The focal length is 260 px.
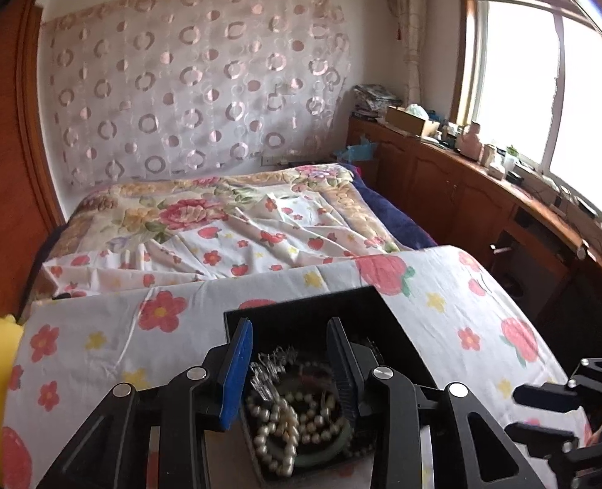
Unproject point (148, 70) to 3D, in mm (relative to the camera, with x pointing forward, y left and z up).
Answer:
(1183, 988, 1189)

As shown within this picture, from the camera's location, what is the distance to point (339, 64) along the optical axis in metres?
1.627

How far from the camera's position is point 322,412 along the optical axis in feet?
0.503

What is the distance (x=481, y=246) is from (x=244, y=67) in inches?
72.73

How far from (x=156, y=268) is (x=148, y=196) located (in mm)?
507

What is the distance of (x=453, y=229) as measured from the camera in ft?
4.168

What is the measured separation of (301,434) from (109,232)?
92.3cm

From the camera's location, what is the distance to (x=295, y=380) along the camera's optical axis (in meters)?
0.175

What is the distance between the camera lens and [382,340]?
0.632 ft

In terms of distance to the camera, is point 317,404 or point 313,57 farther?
point 313,57

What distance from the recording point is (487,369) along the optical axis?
0.198 m

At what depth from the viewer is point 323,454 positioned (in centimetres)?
13.2

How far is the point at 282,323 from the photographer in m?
0.194

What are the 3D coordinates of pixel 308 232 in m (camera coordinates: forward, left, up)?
(0.819, -0.025, 0.040)

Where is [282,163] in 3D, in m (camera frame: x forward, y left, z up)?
(1.978, 0.142, 0.654)

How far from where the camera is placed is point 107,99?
115.3cm

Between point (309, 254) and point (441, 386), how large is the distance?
1.830ft

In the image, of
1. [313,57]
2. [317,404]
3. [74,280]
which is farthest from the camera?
[313,57]

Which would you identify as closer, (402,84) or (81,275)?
(81,275)

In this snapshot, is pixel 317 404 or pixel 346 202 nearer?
pixel 317 404

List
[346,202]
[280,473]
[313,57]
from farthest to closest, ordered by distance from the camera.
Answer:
[313,57] > [346,202] > [280,473]

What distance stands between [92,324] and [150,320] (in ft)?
0.249

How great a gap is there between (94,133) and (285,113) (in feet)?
4.699
